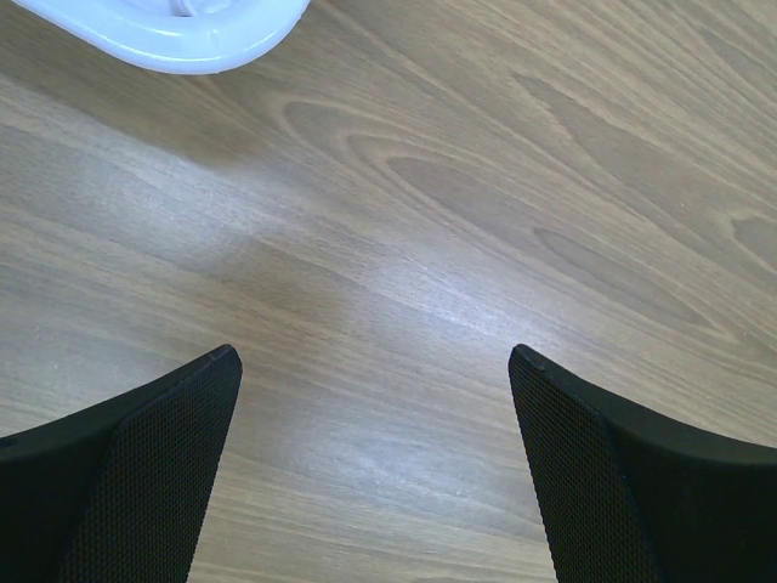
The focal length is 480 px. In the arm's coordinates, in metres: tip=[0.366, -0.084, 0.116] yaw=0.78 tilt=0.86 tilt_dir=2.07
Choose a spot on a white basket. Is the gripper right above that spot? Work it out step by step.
White basket: at (147, 33)
Spot straight below the gripper: (319, 323)
Error right in the picture ≈ -0.061 m
Error up in the picture ≈ 0.087 m
Picture right, in the arm's axes = (cos(yaw), sin(yaw)) = (cos(0.78), sin(0.78)) = (0.711, 0.703)
Picture up, in the arm's axes = (-sin(yaw), cos(yaw)) = (-0.703, 0.711)
Move = error right × picture right + error up × picture up = -0.061 × (0.711, 0.703) + 0.087 × (-0.703, 0.711) = (-0.105, 0.019) m
Target = tip + move = (0.366, -0.084) + (-0.105, 0.019) = (0.261, -0.065) m
Distance to move = √((-0.105)² + 0.019²) = 0.107 m
Lined up (within 0.02 m)? 0.107 ≥ 0.02, so no
